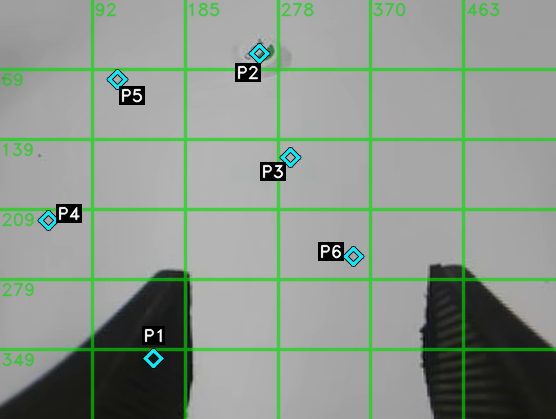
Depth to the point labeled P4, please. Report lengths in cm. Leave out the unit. 40.7
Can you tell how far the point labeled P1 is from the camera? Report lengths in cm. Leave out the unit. 9.5
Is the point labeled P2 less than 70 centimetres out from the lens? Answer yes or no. Yes.
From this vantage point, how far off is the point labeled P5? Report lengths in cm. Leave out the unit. 47.3
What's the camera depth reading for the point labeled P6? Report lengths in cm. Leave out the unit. 39.2
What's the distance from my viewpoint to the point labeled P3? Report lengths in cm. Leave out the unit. 43.3
